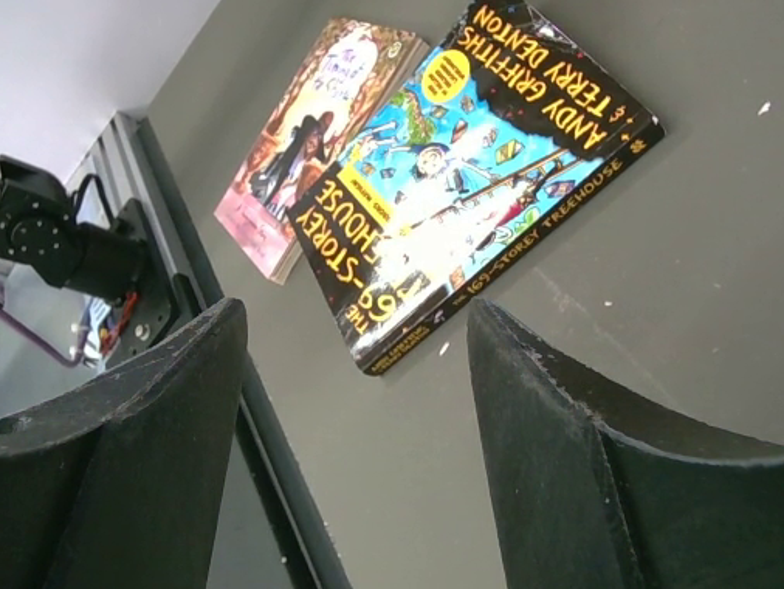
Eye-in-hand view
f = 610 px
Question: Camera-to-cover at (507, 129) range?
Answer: about 0.317 m

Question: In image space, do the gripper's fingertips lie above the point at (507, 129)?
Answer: no

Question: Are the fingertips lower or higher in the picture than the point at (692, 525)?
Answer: higher

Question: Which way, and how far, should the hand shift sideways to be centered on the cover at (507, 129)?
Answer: right by 0.075 m

